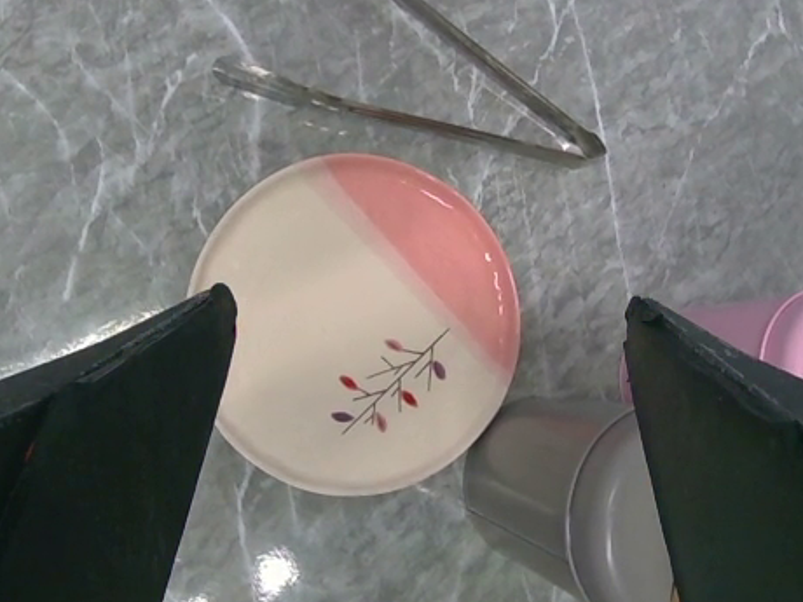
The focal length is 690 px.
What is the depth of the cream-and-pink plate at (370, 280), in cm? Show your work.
True size ~ 21.0 cm
Edges: (327, 156), (393, 490)
Apparent size = sqrt((393 - 327)**2 + (490 - 156)**2) = 340 px
Distance = focal length * true size / apparent size = 690 * 21.0 / 340 = 42.6 cm
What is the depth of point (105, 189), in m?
0.401
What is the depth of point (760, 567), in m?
0.083
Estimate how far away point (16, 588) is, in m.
0.077
